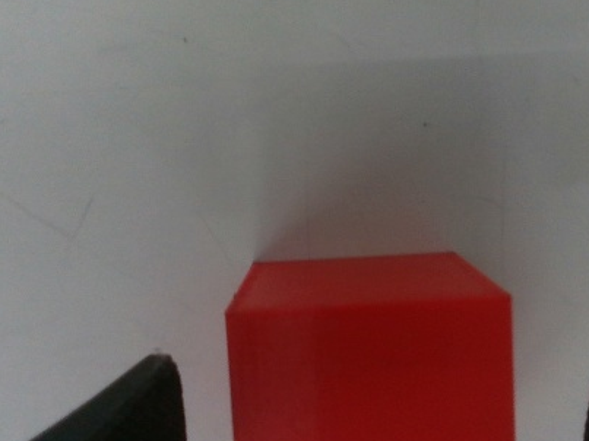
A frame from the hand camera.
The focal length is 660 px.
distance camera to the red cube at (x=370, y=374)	11.3 centimetres
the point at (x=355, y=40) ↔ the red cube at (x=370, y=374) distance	8.0 centimetres
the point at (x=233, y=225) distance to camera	16.0 centimetres
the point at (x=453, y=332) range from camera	11.3 centimetres
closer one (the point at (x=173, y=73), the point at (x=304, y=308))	the point at (x=304, y=308)
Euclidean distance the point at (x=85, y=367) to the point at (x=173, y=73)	7.4 centimetres
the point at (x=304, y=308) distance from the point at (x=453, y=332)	2.6 centimetres
